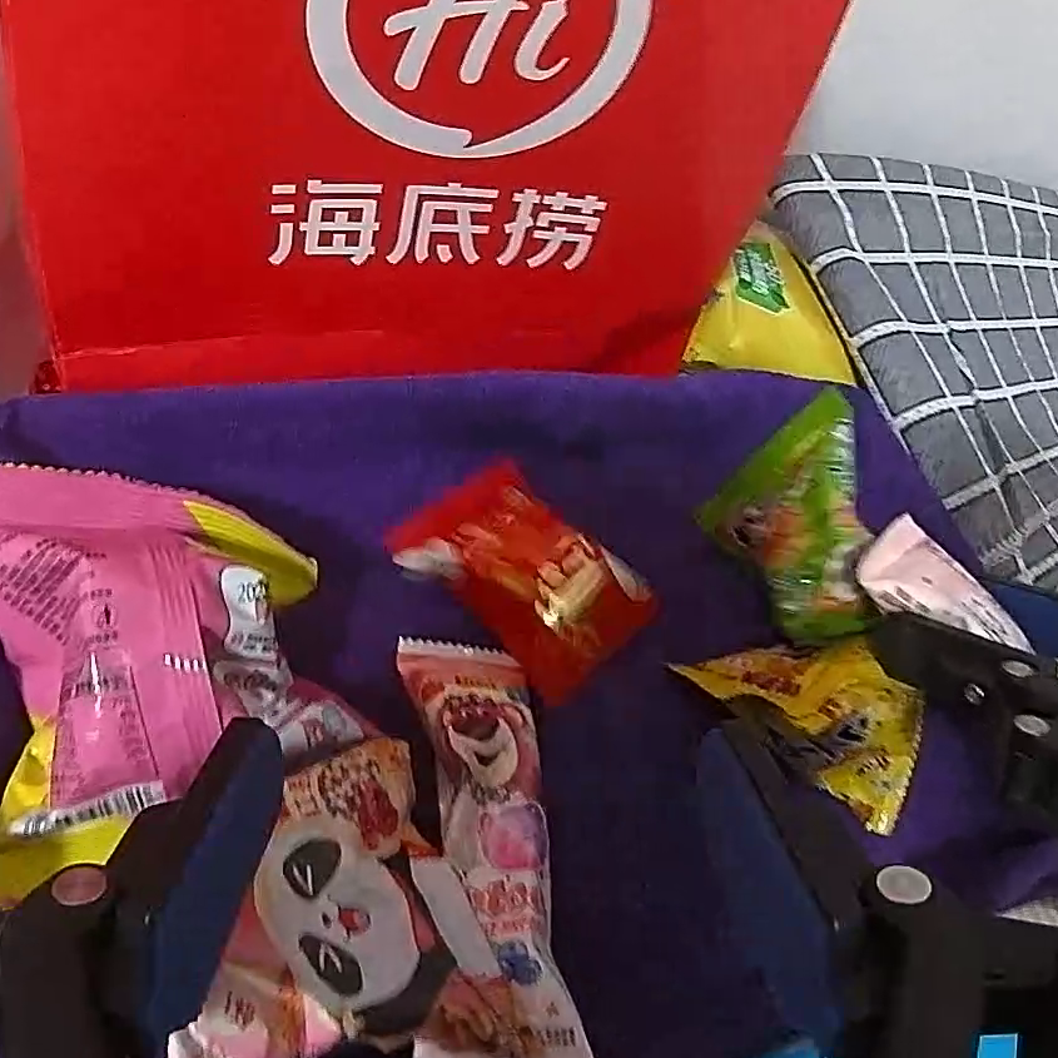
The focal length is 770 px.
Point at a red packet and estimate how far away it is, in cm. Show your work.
Pixel: (523, 586)
Endpoints: (442, 497), (610, 656)
Size in pixels = sqrt((610 - 442)**2 + (656 - 497)**2) = 231 px
Physical size ~ 6.8 cm
Distance = focal length * physical size / size in pixels = 770 * 6.8 / 231 = 22.7 cm
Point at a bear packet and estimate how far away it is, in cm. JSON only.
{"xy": [492, 830], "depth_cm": 17.0}
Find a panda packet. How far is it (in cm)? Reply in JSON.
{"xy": [329, 905], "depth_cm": 12.8}
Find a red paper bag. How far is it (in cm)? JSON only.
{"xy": [430, 41], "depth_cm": 15.4}
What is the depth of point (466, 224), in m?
0.20
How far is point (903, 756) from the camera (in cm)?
20.9
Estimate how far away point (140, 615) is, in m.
0.14
